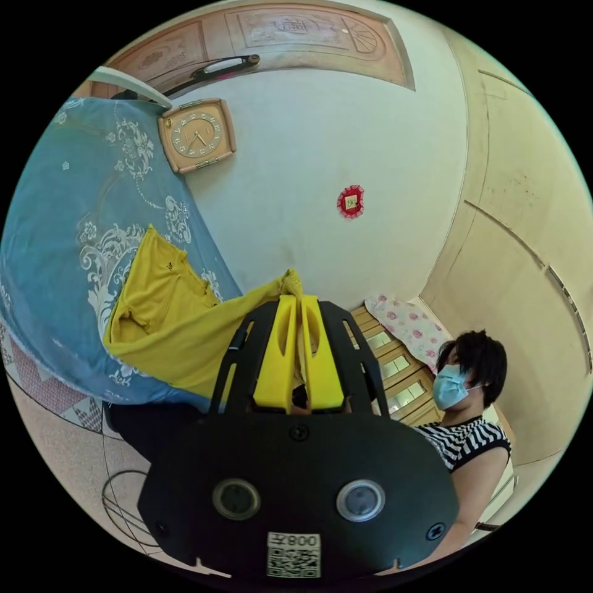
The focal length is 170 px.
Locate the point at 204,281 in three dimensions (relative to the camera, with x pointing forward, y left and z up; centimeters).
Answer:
(93.0, 56.0, 12.3)

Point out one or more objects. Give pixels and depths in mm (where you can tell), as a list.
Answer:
- blue patterned bed cover [55,235]
- yellow short sleeve shirt [167,309]: 521 mm
- clock [196,134]

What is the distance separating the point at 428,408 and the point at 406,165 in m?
3.003

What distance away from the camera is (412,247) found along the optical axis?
7.172 feet

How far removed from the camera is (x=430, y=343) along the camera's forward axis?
6.964ft

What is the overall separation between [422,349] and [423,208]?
6.431 ft

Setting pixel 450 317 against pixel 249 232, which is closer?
pixel 249 232

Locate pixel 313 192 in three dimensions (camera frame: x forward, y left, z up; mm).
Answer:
(1295, -123, 929)

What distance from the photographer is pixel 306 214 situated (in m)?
1.431

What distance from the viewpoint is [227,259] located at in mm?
1494

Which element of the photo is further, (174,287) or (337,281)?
(337,281)

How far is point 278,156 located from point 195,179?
62.4cm

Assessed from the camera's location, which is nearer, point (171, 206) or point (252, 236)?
point (171, 206)

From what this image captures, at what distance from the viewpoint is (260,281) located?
71.29 inches

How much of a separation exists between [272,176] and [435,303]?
3.818 metres

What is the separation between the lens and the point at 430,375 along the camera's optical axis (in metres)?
1.954

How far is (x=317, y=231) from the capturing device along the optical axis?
62.82 inches

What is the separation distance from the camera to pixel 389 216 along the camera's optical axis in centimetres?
168.2
